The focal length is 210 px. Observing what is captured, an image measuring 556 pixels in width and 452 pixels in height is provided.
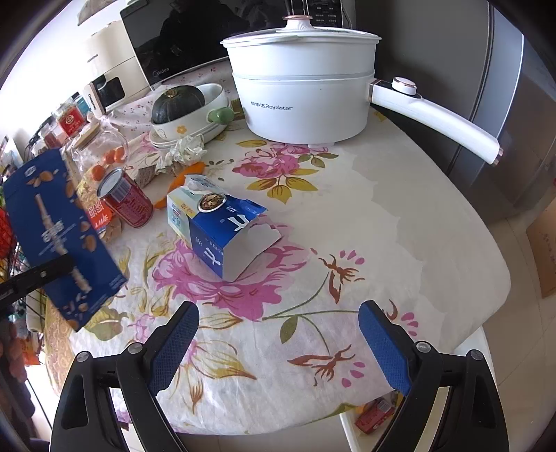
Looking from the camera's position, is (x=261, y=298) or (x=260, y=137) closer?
(x=261, y=298)

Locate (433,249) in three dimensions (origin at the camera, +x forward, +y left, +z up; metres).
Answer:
(0.195, -0.173, -0.006)

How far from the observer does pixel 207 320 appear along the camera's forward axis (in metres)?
0.193

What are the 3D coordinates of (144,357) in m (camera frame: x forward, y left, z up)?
(0.062, 0.052, -0.044)

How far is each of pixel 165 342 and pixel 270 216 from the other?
0.189 metres

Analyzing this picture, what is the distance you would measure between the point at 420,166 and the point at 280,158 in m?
0.215

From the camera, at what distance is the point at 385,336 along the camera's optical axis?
0.258ft

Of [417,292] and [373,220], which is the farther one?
[373,220]

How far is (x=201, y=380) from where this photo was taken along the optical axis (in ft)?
0.536

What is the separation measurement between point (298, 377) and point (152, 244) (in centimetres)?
23.7

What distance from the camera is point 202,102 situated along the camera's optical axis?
0.305m

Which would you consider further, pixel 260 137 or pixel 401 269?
pixel 260 137

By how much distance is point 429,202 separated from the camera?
0.226m

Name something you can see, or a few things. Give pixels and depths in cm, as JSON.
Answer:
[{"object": "red can", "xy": [127, 202], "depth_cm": 22.5}, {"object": "squash", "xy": [189, 104], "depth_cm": 28.5}, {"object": "floral tablecloth", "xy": [400, 216], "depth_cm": 22.2}, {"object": "torn blue-and-white carton", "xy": [222, 231], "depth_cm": 17.7}, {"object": "white pot", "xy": [302, 83], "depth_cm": 20.0}]

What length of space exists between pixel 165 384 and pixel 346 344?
5.83 inches

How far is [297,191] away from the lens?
25.8 centimetres

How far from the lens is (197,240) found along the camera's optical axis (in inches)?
7.78

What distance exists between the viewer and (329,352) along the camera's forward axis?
16.4 centimetres
